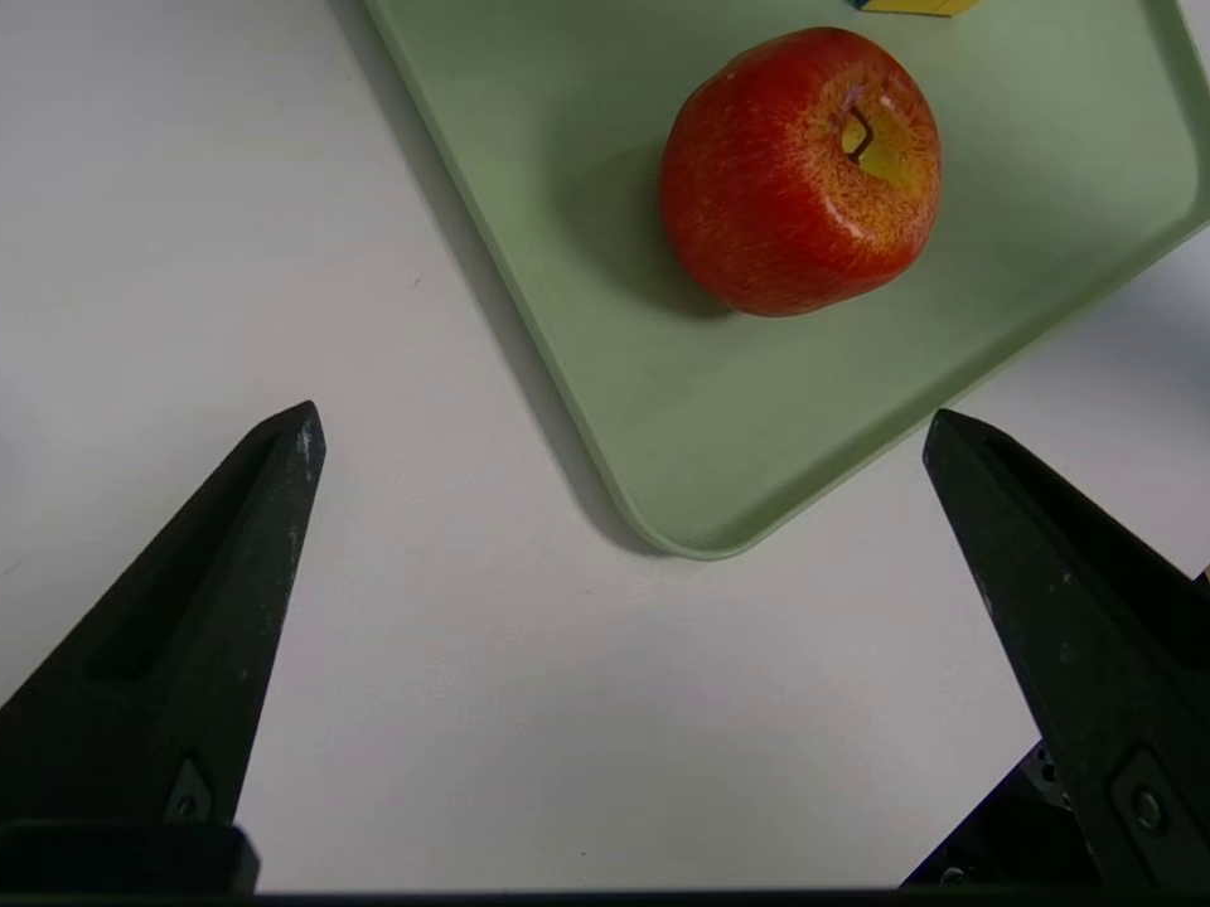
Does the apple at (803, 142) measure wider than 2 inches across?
yes

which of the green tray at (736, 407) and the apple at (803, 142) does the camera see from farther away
green tray

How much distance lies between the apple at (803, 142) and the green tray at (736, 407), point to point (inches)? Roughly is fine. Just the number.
4

